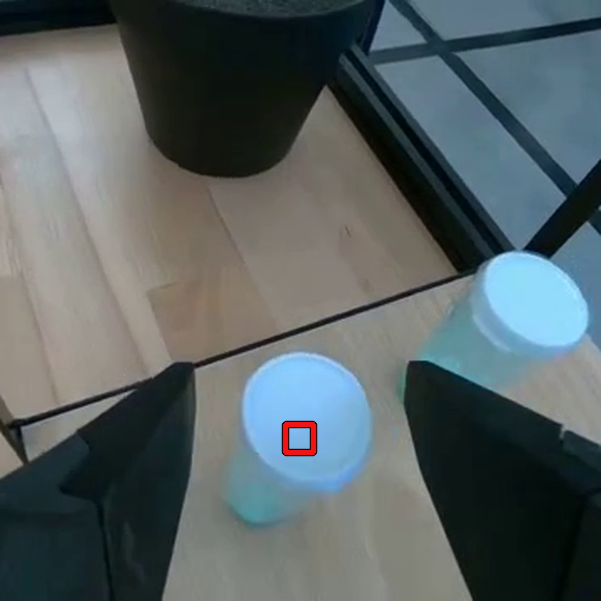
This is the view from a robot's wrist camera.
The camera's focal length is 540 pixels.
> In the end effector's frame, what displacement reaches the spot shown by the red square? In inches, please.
Left: 0.1 inches, down: 0.3 inches, back: 0.3 inches
